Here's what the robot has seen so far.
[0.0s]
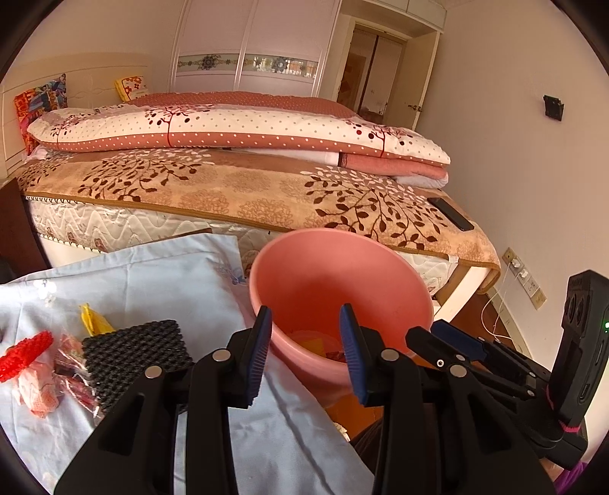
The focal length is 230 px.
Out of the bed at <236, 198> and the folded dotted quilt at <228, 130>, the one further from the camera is the folded dotted quilt.
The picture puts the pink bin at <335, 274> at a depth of 38.4 cm.
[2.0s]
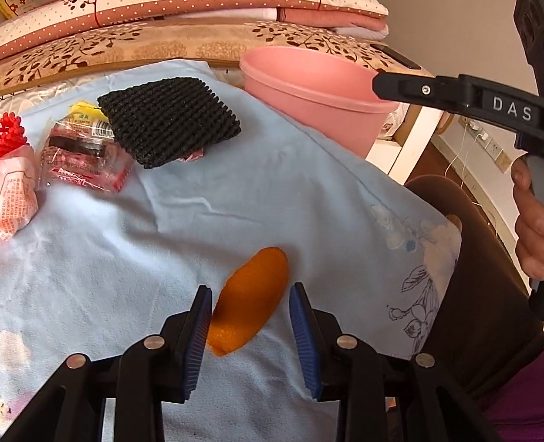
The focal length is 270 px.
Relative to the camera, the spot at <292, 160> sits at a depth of 21.9 cm.
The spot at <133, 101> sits 16.8 cm from the camera.
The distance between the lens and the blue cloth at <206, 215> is 17.3 cm.
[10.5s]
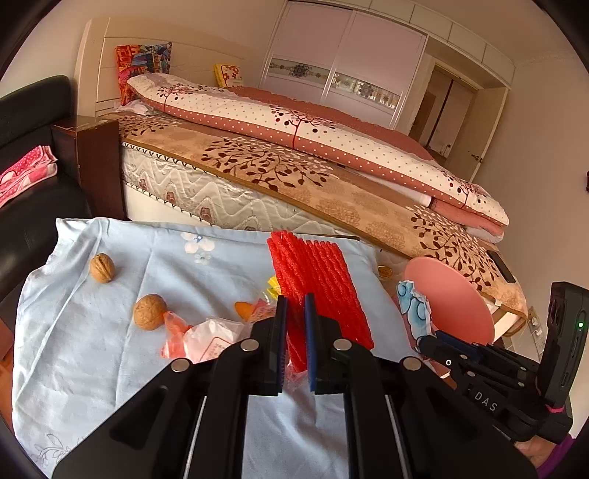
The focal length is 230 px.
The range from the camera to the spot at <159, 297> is 18.9 cm.
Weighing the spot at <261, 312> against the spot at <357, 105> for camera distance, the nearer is the spot at <261, 312>.
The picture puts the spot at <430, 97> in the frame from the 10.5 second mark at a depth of 246.0 cm.
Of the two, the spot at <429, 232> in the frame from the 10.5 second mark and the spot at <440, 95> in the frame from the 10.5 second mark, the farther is the spot at <440, 95> in the frame from the 10.5 second mark.
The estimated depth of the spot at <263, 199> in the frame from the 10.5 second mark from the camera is 56.3 cm.
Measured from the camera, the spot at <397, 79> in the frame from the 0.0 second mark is 244.4 cm away.
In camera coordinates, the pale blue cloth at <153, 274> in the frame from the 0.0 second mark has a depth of 24.7 cm.
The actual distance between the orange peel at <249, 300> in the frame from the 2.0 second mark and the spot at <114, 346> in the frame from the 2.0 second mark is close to 7.4 cm.
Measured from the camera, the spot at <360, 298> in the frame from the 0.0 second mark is 38.9 cm away.
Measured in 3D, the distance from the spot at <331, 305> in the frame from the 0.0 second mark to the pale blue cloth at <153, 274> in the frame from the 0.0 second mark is 29.8 cm.
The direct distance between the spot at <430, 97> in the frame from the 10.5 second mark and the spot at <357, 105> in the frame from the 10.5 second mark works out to 151.2 cm.
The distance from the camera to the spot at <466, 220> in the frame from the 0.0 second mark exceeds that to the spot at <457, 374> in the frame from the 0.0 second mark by 48.6 cm.
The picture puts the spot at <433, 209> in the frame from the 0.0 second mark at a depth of 56.0 cm.
